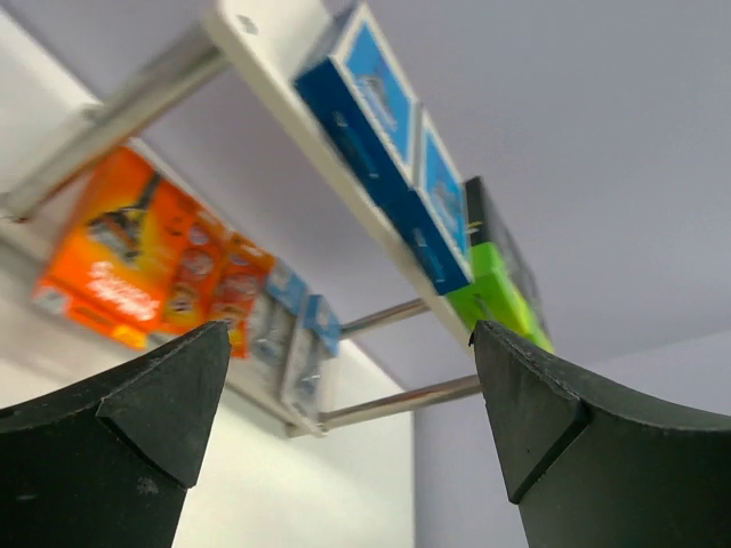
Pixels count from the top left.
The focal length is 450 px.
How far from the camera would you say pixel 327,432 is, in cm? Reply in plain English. The camera is separated from pixel 327,432 by 65.6 cm.
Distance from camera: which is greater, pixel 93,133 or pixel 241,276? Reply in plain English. Looking at pixel 93,133 and pixel 241,276, the one further back is pixel 241,276.
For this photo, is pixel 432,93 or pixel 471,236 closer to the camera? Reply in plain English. When pixel 432,93 and pixel 471,236 are compared by distance to the camera, the closer is pixel 471,236.
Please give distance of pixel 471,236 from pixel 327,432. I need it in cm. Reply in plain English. Taking depth into account, pixel 471,236 and pixel 327,432 are 37.7 cm apart.
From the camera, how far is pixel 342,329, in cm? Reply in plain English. Pixel 342,329 appears at a camera distance of 74.9 cm.
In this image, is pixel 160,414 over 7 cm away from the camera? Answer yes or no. yes
